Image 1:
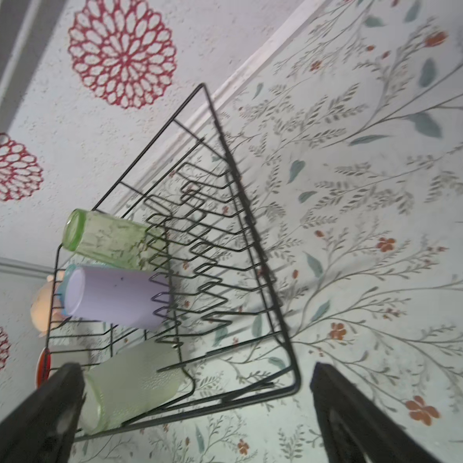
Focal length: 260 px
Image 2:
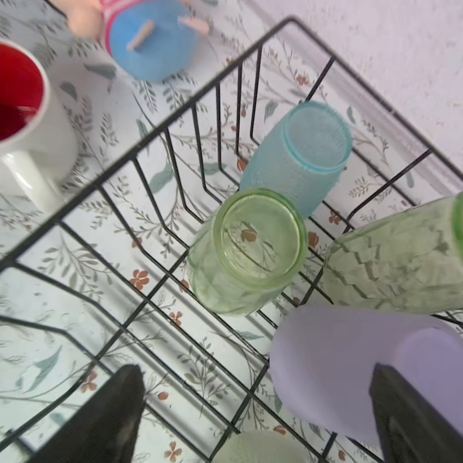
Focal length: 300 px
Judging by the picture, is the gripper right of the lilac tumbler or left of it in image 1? right
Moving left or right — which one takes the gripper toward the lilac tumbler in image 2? right
